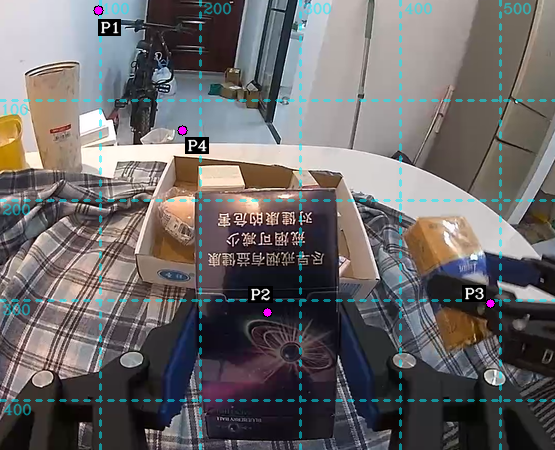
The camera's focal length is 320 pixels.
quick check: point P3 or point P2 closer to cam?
Point P2.
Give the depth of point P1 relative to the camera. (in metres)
1.40m.
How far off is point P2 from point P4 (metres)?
2.45m.
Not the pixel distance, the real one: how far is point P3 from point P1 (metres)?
2.25m.
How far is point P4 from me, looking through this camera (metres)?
2.31m.
